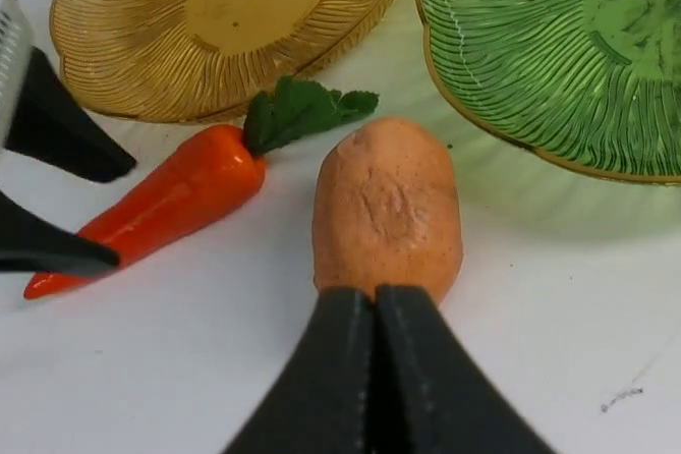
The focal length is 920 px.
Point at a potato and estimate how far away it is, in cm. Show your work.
Pixel: (388, 227)
Edge pixels: (314, 200), (459, 215)
Size in the image = sqrt((459 - 314)^2 + (215 - 200)^2) = 146 px
Real size ≈ 5.9 cm
Distance from the camera = focal length * real size / size in the image = 920 * 5.9 / 146 = 37.2 cm
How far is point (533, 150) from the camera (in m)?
0.369
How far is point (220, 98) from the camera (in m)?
0.495
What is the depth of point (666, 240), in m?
0.363
